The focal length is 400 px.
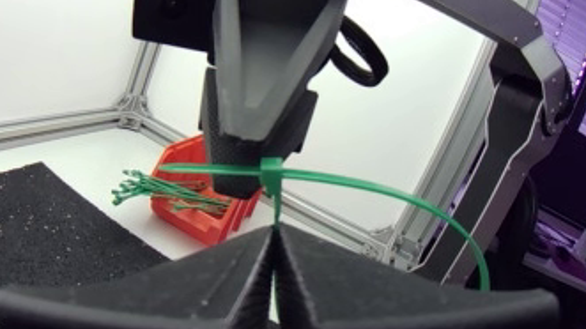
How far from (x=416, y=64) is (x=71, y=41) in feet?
2.301

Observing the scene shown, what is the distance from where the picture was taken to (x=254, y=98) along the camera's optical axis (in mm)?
117

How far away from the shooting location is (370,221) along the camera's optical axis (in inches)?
33.68

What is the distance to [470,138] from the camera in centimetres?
73.3

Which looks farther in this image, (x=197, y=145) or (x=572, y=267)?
(x=572, y=267)

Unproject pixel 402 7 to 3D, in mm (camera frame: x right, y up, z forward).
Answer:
(226, 313, 749)

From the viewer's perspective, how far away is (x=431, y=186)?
2.539 ft

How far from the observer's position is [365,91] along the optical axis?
808 mm

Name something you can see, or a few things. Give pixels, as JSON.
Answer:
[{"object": "box", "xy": [188, 156]}, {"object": "tie", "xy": [354, 183]}]

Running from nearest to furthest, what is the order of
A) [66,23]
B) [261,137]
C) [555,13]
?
1. [261,137]
2. [66,23]
3. [555,13]

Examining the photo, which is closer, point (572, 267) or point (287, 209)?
point (287, 209)

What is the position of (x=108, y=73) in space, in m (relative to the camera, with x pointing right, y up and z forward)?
(-0.427, 0.206, 0.844)

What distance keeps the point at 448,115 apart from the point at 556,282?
113.4 centimetres

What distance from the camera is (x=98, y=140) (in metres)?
0.800

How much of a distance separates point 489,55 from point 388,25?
0.215 metres

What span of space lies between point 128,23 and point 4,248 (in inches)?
23.73

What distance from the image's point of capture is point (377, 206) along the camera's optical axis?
2.774 ft

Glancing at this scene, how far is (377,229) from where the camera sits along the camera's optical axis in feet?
2.791
